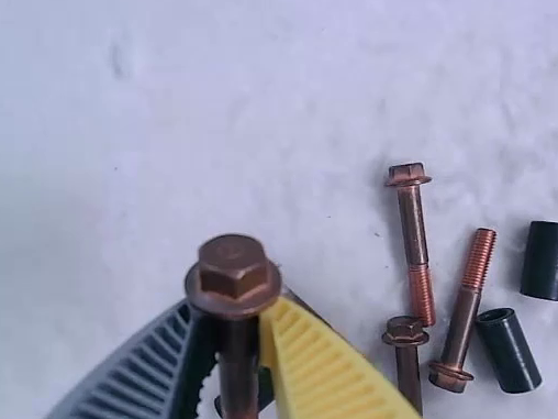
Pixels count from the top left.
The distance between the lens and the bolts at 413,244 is 8.9in.
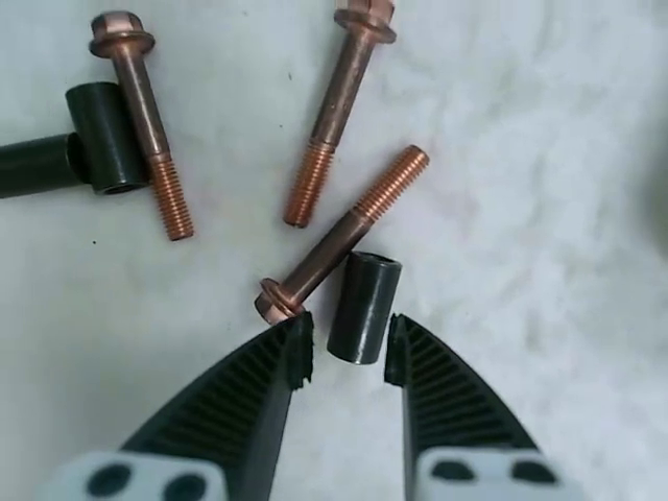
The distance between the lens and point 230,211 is 6.5in.
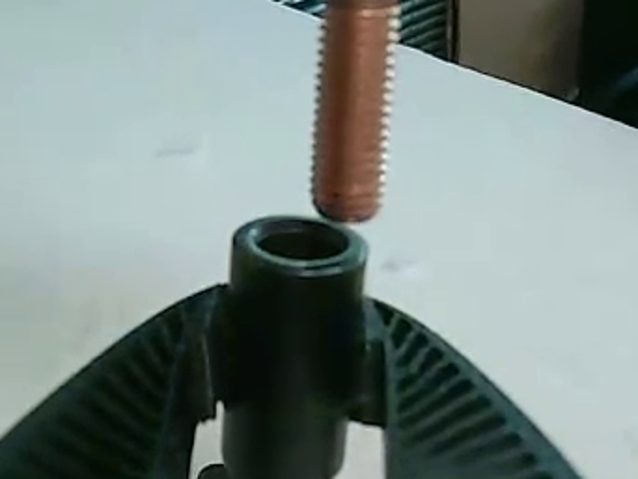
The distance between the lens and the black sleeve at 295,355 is 5.0in.
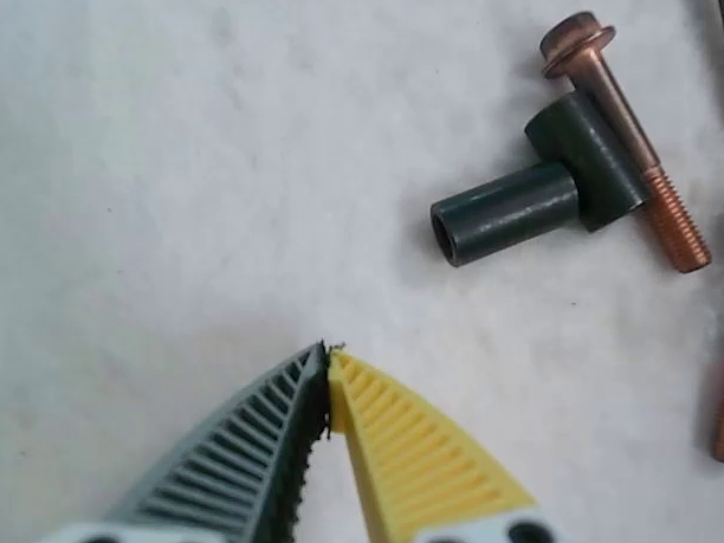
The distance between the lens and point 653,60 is 6.6in.
